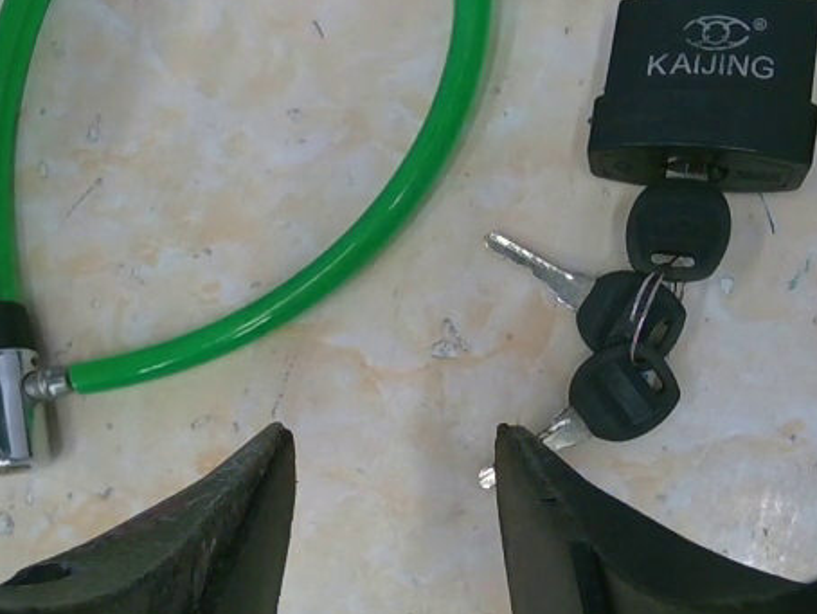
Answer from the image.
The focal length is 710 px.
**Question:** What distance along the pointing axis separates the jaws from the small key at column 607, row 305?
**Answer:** 0.056 m

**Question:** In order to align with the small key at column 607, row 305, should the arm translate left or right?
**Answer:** right

